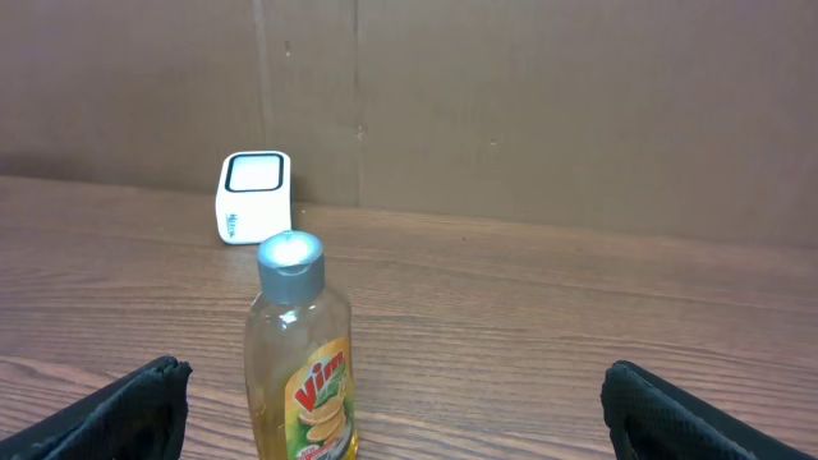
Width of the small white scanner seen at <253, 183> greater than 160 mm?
No.

